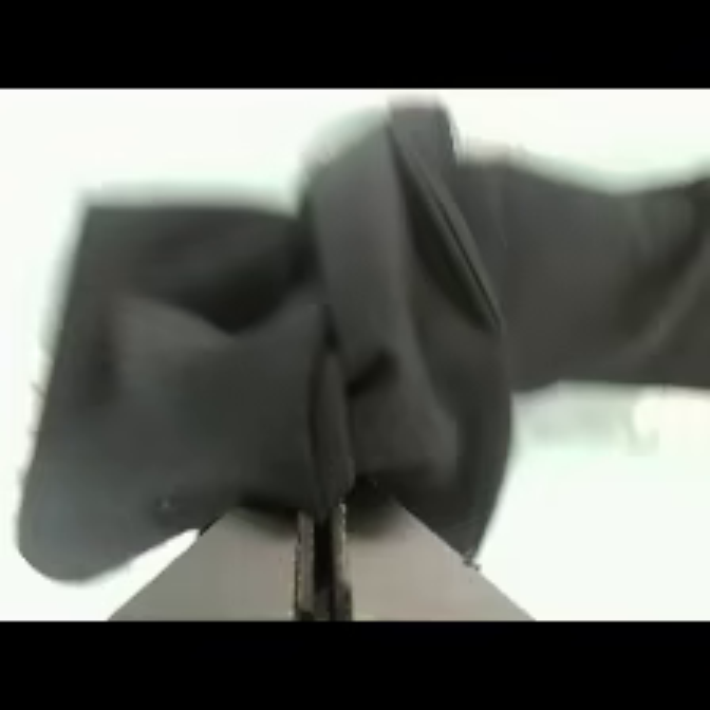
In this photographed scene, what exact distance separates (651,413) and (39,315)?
0.329 metres

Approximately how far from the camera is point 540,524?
41.4cm

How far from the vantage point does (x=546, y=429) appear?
41.4 centimetres

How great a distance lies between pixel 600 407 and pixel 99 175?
287 mm

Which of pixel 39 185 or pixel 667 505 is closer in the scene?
pixel 39 185

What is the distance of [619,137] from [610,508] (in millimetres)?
207

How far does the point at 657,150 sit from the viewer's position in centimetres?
42.8

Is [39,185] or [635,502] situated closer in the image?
[39,185]

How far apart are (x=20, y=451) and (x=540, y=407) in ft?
0.857

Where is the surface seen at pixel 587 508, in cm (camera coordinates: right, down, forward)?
(14.3, 7.9, 42.3)

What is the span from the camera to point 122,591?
0.339 m

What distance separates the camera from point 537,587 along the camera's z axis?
0.414m

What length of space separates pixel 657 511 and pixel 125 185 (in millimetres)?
340

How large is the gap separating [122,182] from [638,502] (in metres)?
0.327

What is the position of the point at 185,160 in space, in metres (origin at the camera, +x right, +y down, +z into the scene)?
(-0.065, -0.093, 0.341)

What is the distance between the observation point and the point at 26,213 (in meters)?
0.321

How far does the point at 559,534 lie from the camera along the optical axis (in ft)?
1.370

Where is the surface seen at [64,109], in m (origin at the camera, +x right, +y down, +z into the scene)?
(-0.113, -0.110, 0.323)

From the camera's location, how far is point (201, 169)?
1.127 feet

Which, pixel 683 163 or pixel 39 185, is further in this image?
pixel 683 163

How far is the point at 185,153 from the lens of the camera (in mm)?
341
